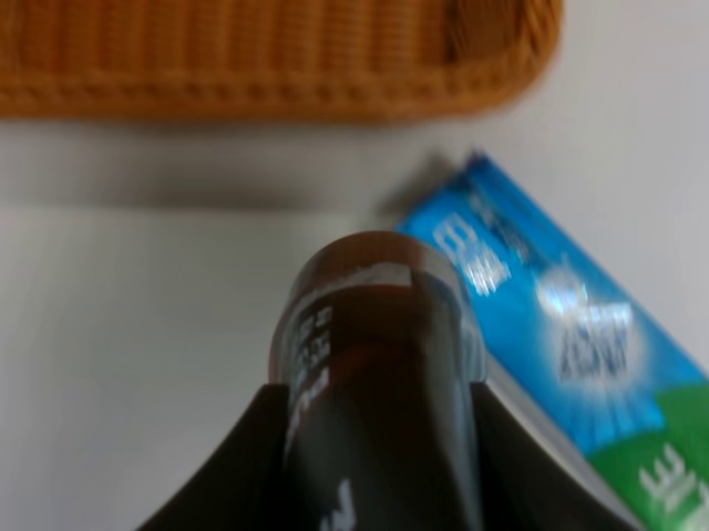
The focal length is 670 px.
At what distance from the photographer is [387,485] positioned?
7.5cm

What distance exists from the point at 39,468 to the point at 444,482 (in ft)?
0.173

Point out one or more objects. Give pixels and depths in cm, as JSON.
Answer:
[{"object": "brown bottle", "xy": [371, 333], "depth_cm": 9.5}]

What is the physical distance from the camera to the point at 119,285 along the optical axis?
13.35 inches

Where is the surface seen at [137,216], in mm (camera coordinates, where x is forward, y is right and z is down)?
(344, -111, -25)

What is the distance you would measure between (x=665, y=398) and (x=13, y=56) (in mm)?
342

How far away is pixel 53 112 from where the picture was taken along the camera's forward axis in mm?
258

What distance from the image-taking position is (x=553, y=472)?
80 mm

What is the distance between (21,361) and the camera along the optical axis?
13.30 inches

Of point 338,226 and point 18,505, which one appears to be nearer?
point 18,505

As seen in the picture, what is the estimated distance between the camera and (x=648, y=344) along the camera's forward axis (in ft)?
0.862

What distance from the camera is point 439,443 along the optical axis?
80 millimetres

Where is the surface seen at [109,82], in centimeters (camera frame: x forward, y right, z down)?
(25.8, -9.4, -7.0)

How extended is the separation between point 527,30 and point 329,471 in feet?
0.663

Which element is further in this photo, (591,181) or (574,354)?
(591,181)

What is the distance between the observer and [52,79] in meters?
0.261

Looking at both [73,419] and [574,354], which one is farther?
[73,419]

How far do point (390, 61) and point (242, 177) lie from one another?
0.093m
